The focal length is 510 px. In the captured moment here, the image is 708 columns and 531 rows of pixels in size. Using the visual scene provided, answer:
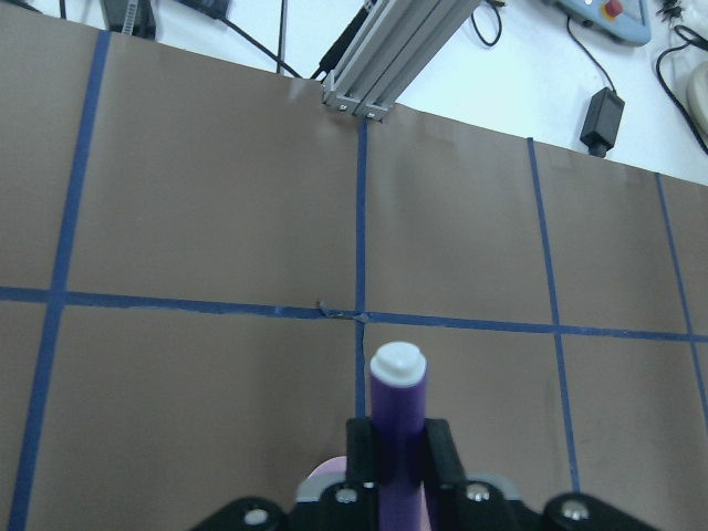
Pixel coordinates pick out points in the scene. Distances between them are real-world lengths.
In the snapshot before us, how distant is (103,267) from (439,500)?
0.359 metres

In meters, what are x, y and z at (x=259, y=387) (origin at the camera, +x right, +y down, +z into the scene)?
(-0.080, 0.099, 0.421)

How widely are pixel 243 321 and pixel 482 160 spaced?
0.339 metres

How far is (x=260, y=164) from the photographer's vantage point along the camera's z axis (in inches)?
18.75

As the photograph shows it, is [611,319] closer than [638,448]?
No

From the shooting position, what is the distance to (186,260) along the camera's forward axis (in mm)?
424

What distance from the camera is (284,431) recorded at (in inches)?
16.53

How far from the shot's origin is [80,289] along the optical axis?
1.265 ft

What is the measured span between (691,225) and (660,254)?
0.327ft

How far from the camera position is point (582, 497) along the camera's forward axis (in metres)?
0.111

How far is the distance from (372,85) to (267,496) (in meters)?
0.371

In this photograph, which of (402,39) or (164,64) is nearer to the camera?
(402,39)

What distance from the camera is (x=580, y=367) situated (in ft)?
1.887

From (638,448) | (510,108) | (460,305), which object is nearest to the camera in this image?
(460,305)

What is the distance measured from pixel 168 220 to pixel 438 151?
302 millimetres

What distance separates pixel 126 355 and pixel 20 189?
14.9 cm

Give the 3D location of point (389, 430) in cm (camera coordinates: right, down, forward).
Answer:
(0.9, 4.6, 14.4)

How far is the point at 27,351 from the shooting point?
0.360 m

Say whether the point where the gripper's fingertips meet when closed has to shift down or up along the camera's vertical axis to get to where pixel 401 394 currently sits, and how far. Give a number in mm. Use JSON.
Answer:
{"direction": "up", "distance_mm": 23}

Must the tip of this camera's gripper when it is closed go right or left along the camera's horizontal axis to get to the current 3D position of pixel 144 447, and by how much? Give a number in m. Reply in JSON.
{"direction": "left", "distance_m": 0.168}

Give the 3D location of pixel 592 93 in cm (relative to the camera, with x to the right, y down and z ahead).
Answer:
(38.9, -28.8, 84.7)

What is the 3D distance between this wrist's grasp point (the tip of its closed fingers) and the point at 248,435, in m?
0.276

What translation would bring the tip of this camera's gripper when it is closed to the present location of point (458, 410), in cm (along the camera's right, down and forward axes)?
(8.5, 8.1, 33.4)

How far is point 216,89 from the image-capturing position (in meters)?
0.478

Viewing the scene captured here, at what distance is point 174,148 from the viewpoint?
445 mm

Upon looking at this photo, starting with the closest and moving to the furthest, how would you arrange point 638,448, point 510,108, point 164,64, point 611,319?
point 164,64, point 638,448, point 611,319, point 510,108
